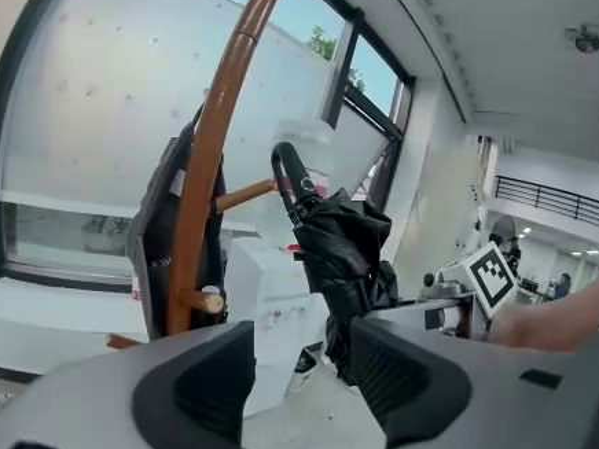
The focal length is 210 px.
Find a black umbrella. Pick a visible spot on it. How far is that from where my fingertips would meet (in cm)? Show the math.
Where the fingertips would meet: pixel (316, 313), depth ≈ 11.0 cm
Black umbrella: pixel (342, 234), depth ≈ 20.7 cm
Forward = object depth - fingertip depth = 20.7 - 11.0 = 9.7 cm
Right of the fingertips ≈ 3.3 cm
Down from the fingertips ≈ -3.8 cm
Total distance = sqrt(forward^2 + right^2 + down^2) = sqrt(9.7^2 + 3.3^2 + (-3.8)^2) = 10.9 cm
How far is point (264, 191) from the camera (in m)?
0.27
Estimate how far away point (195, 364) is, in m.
0.06
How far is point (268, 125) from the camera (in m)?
1.12
